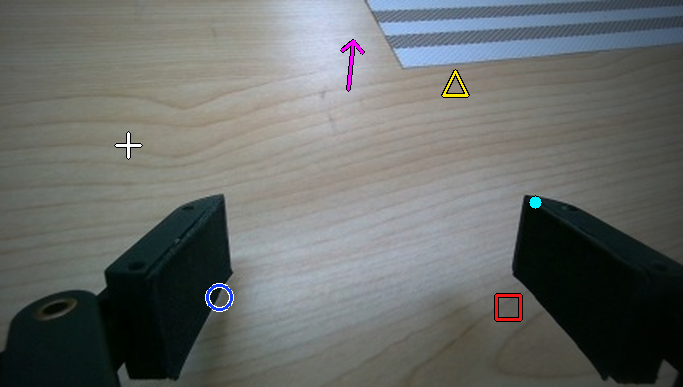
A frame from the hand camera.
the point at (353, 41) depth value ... 17.7 cm.
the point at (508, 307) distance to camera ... 11.3 cm.
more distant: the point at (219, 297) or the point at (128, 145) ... The point at (128, 145).
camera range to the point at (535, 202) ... 8.9 cm.
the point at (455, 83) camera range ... 16.8 cm.
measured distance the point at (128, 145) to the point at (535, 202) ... 13.7 cm.
